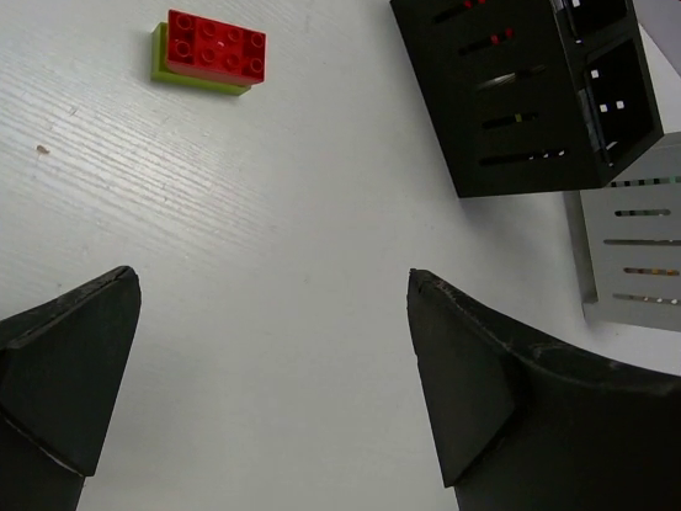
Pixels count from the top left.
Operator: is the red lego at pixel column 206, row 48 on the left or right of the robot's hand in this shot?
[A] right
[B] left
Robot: [B]
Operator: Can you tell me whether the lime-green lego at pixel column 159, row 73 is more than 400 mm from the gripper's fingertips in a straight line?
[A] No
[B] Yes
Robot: [A]
